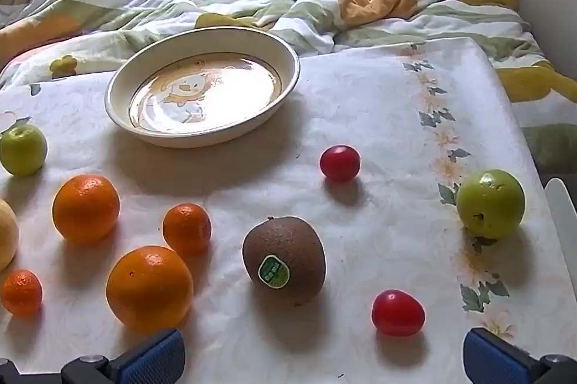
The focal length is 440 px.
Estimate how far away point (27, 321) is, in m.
0.279
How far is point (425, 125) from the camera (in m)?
0.412
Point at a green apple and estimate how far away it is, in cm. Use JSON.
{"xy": [489, 200], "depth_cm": 30.3}
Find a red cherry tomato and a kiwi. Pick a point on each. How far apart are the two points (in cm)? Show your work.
Red cherry tomato: pixel (397, 313), depth ≈ 27.1 cm
Kiwi: pixel (283, 252), depth ≈ 27.5 cm
Offset in the image plane ≈ 8.2 cm
Depth offset = 27.5 − 27.1 = 0.4 cm
Total distance = √(offset in the image plane² + depth offset²) = √(8.2² + 0.4²) = 8.2 cm
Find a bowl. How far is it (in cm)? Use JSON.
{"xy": [205, 86], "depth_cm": 43.7}
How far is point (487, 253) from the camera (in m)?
0.322
